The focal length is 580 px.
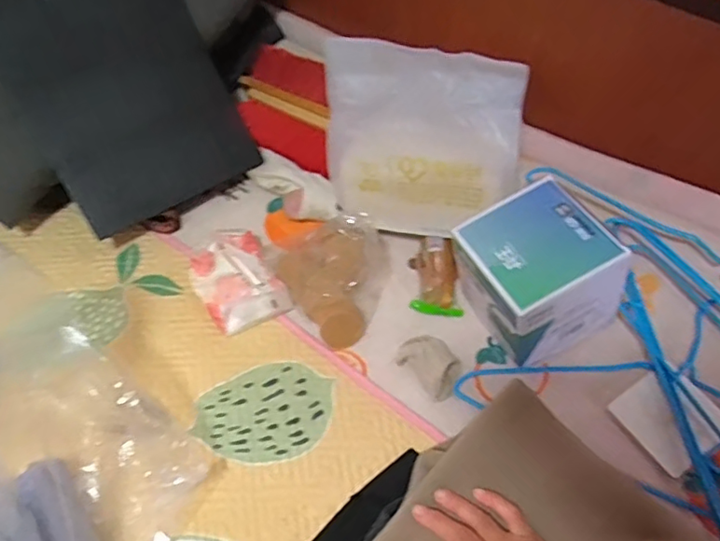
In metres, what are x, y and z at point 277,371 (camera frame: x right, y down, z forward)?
(-0.095, 0.116, 0.662)

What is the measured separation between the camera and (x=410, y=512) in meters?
0.505

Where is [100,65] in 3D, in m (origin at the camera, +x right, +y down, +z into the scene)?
(-0.331, -0.260, 0.733)

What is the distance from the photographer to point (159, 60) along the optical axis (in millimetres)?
758

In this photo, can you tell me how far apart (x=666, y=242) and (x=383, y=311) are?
336 millimetres

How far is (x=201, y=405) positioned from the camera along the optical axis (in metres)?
0.640

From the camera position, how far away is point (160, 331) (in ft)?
2.301

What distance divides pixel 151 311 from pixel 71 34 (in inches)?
14.19

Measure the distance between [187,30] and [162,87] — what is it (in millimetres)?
98

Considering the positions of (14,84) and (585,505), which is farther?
(14,84)

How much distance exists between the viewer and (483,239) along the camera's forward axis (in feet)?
1.926

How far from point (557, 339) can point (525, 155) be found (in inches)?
11.27

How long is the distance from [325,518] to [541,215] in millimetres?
375

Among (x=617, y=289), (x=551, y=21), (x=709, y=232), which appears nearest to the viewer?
(x=617, y=289)

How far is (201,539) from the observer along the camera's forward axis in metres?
0.559

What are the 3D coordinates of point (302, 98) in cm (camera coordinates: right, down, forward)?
(-8.7, -26.0, 87.0)

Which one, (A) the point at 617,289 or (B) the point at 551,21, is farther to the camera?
(B) the point at 551,21

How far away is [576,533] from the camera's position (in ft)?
1.610

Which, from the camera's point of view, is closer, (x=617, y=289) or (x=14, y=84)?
(x=617, y=289)

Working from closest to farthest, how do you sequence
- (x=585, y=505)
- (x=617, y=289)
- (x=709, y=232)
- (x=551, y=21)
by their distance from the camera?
(x=585, y=505) → (x=617, y=289) → (x=709, y=232) → (x=551, y=21)

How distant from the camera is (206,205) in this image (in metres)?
0.825

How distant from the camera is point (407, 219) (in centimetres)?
72.3

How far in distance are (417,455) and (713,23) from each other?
53.1cm
